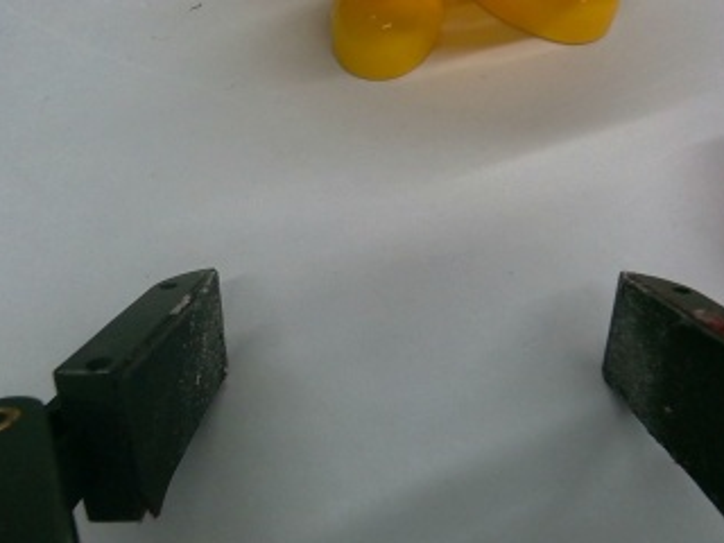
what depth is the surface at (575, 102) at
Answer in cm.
13.7
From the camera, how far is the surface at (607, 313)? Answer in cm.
10.7
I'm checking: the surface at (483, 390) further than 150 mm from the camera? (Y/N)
N
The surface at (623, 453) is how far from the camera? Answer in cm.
9.3
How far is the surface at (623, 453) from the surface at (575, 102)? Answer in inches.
3.7
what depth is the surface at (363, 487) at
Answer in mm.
91
